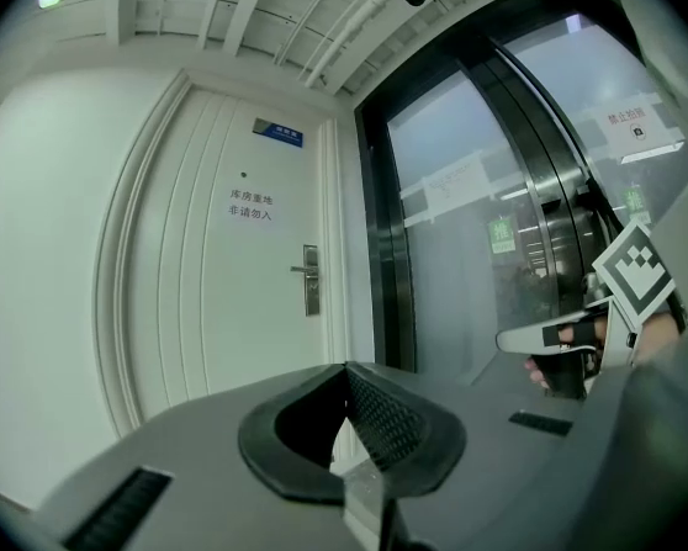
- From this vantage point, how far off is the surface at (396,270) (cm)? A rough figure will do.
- 104 centimetres from the camera.
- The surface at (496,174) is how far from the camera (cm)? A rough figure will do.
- 61 centimetres.
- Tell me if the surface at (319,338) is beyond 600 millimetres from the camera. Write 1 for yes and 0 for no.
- 1
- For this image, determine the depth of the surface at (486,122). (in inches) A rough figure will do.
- About 24 inches.
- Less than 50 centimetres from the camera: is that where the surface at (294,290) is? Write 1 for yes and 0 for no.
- 0
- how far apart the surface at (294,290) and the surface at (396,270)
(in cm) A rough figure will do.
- Looks like 58 centimetres.
